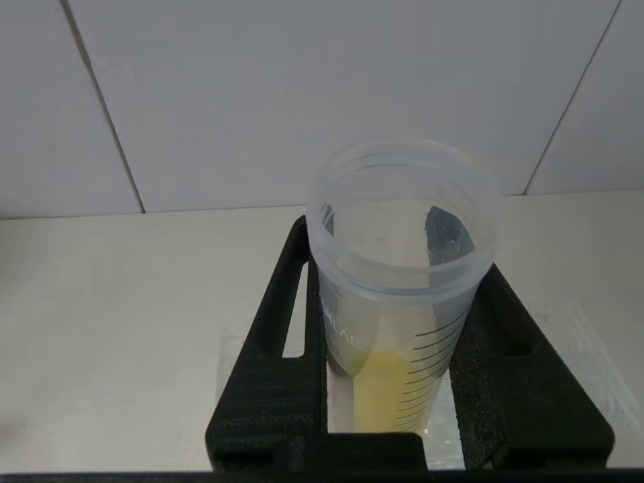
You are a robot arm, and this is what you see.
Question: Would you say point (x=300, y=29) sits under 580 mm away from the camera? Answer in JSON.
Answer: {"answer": true}

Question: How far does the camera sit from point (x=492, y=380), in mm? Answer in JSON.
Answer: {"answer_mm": 71}

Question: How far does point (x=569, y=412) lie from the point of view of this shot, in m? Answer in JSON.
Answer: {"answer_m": 0.065}

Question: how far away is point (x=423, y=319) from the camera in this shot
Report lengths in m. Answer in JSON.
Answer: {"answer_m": 0.085}

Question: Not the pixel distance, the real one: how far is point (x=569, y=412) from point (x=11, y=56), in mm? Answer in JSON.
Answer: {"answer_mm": 380}

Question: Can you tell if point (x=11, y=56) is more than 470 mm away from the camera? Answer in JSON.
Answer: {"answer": false}

